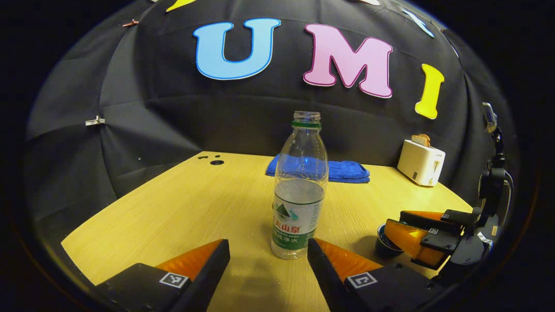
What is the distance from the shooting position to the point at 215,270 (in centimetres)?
9.3

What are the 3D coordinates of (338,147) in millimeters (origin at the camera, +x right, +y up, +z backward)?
(236, 40, -611)

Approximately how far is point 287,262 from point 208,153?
572 millimetres

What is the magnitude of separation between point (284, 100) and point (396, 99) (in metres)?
0.467

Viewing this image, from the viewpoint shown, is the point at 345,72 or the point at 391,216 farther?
the point at 345,72

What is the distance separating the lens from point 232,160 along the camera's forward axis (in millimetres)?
585

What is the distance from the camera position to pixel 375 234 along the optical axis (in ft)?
0.829

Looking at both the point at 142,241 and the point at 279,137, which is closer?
the point at 142,241

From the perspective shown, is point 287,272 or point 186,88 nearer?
point 287,272

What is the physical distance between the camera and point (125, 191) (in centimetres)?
41.3

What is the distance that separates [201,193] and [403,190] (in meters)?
0.616

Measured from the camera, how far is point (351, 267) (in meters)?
0.084

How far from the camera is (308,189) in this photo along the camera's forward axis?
0.168 metres

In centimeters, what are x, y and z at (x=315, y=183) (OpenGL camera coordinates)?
(4.0, -3.2, -16.8)

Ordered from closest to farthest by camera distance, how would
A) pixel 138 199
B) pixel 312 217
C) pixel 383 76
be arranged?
1. pixel 312 217
2. pixel 138 199
3. pixel 383 76

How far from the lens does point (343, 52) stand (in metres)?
0.447

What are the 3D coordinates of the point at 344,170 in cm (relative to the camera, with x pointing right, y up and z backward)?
(22.4, -5.3, -51.8)

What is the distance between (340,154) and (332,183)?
0.206 m

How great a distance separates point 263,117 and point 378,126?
0.450 metres

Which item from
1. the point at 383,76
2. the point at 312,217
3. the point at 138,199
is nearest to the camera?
the point at 312,217

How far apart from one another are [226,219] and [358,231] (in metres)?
0.262

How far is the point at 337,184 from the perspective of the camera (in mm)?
461

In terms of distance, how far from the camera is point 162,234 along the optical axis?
21.2 centimetres
